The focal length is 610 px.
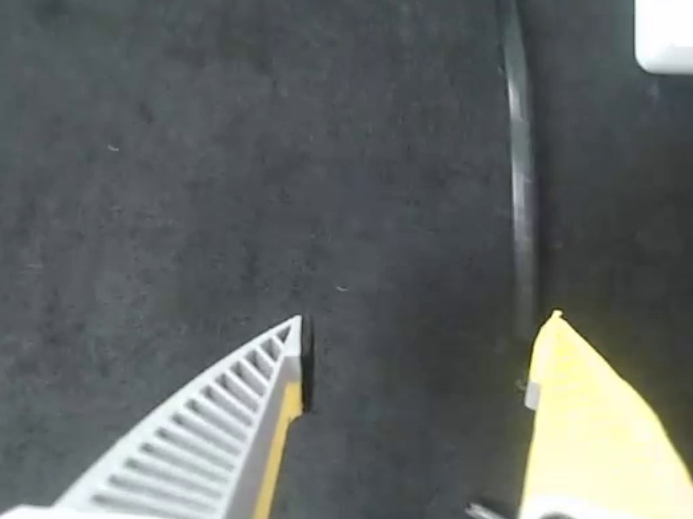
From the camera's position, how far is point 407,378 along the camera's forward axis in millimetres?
165

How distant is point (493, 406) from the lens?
16.4 centimetres

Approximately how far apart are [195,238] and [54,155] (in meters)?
0.047

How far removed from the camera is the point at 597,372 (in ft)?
0.338

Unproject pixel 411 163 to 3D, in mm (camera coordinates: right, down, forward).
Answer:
(18, -27, 168)

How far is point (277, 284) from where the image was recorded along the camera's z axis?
168 millimetres

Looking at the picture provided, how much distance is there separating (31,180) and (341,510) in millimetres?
125

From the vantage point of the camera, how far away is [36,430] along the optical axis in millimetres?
167

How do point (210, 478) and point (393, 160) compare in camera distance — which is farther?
point (393, 160)

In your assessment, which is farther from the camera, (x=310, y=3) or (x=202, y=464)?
(x=310, y=3)

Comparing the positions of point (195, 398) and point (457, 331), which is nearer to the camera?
point (195, 398)

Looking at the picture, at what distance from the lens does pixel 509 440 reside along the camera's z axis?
0.163 metres

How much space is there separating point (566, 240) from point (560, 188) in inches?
0.57

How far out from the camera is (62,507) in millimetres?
78

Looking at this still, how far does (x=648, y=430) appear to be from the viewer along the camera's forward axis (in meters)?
0.089

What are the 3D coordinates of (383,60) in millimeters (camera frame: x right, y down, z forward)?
(11, -56, 170)

